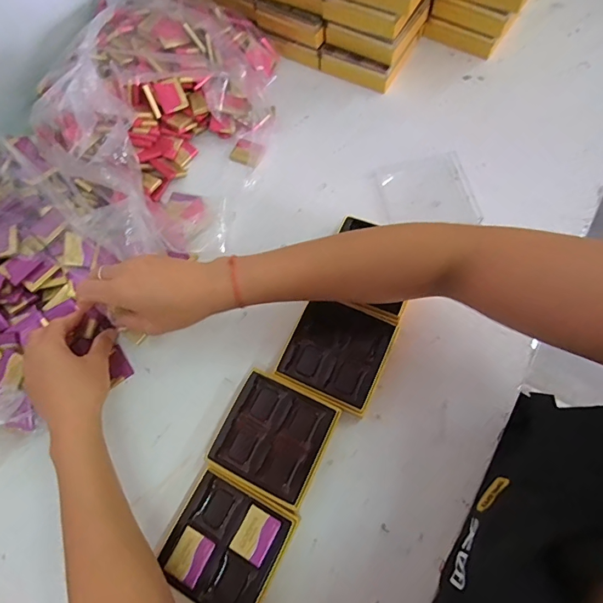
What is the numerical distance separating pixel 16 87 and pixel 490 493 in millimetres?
696

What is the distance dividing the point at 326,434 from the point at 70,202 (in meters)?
0.396

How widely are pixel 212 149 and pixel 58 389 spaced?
0.351 m

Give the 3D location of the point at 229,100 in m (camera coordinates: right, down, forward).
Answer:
(-0.092, -0.258, 0.552)

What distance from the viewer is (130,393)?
460 mm

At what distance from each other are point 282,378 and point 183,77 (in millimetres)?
418

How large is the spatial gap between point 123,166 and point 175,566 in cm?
37.1

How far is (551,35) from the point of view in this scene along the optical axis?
24.04 inches

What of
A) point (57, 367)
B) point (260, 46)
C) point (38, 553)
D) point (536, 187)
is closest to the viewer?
point (57, 367)

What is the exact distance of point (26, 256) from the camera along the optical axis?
1.584ft

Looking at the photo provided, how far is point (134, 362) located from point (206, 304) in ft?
0.480

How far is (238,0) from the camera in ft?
1.998

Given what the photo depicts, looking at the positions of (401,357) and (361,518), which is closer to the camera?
(361,518)

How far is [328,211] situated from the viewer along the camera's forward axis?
528 mm

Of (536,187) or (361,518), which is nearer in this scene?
(361,518)

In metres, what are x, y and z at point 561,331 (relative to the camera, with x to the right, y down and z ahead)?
(0.191, 0.022, 0.317)

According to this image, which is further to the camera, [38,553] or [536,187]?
[536,187]

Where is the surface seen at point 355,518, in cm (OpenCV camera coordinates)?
(5.0, 20.2, 40.1)

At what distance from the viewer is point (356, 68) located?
0.582 meters

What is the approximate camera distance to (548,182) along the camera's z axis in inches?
20.55

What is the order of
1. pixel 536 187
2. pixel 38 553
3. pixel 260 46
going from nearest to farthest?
1. pixel 38 553
2. pixel 536 187
3. pixel 260 46

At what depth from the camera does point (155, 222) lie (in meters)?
0.457

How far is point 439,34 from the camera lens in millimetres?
605
